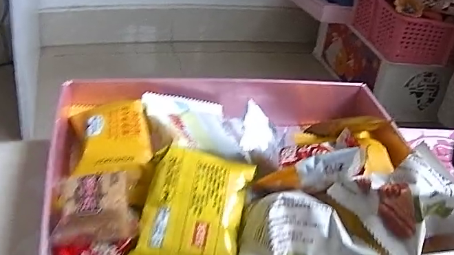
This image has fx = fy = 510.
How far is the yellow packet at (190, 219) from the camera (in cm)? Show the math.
Actual size ≈ 5.5 cm
Edge pixels: (142, 209), (240, 230)
Size in the image = √((240 - 142)² + (230 - 209)²) = 100 px
Distance = focal length × actual size / size in the image = 510 × 5.5 / 100 = 28.1 cm
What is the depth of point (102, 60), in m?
1.139
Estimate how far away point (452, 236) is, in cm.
29.9
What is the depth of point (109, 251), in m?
0.271
